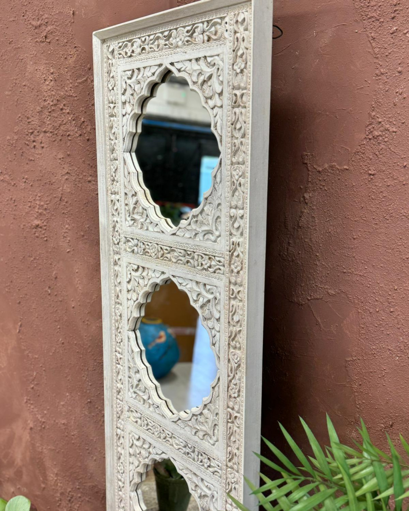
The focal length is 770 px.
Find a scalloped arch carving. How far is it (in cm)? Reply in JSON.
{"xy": [131, 130], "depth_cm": 121.1}
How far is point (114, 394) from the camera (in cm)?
130.8
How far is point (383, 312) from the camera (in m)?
1.093
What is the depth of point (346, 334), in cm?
112.9
